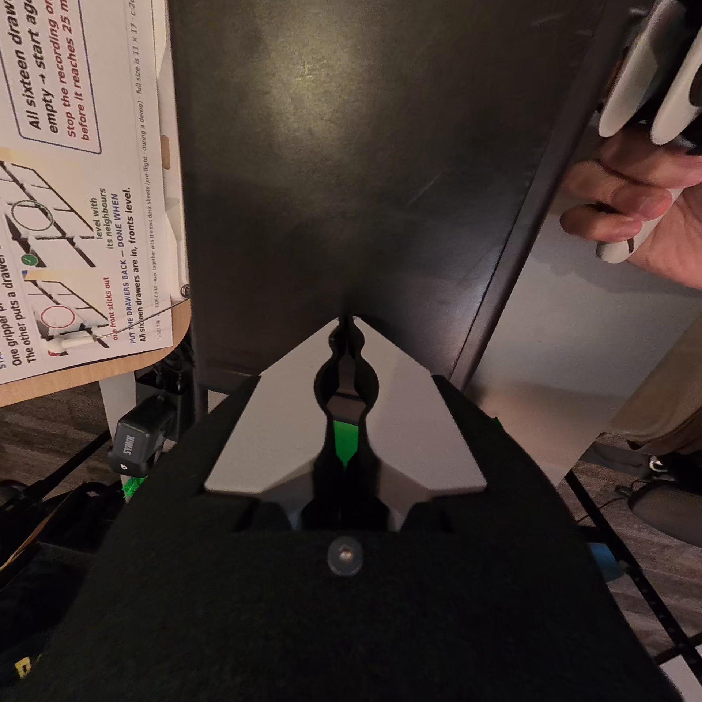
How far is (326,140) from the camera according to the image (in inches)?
4.63

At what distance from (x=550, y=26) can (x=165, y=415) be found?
513 mm

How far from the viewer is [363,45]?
0.104 metres

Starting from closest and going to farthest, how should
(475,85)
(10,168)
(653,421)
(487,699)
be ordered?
(487,699) → (475,85) → (10,168) → (653,421)

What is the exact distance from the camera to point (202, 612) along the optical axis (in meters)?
0.043

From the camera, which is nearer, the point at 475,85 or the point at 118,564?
the point at 118,564

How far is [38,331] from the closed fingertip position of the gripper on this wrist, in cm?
21.0

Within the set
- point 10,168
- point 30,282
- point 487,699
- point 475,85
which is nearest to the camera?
point 487,699

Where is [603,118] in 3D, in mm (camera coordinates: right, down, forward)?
(129, -118, 150)

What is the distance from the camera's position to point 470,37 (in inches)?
3.92

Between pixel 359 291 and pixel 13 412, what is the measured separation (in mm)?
2172

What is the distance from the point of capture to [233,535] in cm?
5.2

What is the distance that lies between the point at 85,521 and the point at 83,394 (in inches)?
26.13

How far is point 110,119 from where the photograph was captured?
174 millimetres

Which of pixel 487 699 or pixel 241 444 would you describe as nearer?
pixel 487 699

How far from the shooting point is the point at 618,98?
0.145 m

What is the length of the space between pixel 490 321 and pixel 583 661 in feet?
0.408

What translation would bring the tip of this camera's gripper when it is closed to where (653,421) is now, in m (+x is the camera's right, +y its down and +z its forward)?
(0.437, 0.116, 0.273)

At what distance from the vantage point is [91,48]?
157 millimetres

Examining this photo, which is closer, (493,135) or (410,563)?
(410,563)

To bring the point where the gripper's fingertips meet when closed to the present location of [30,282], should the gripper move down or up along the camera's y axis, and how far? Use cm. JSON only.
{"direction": "up", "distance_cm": 2.8}

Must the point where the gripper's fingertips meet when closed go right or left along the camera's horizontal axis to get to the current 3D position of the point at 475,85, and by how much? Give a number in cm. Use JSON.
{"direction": "right", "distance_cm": 4.4}

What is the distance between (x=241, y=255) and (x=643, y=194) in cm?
22.7

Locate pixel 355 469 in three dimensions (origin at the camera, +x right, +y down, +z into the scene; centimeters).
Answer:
(0.6, 16.1, 40.2)

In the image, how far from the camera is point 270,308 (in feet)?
0.505

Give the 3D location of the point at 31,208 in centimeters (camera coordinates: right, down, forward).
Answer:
(-18.2, -8.1, 16.7)

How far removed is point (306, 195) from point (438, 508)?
0.413ft
